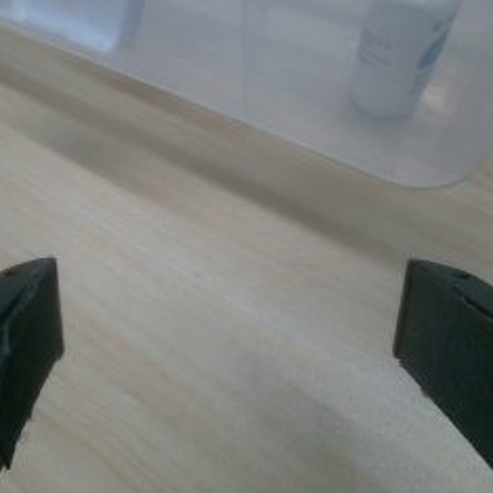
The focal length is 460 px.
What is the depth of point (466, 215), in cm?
16.8
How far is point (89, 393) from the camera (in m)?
0.151
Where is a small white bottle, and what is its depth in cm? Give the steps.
Position in the image: (399, 57)
Opposite edges: (361, 39), (434, 64)
Size in the image = √((434 - 361)² + (64 - 39)²) = 77 px
True size ≈ 2.9 cm
Depth = focal length · true size / size in the image = 460 · 2.9 / 77 = 17.3 cm
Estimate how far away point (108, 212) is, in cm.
18.8
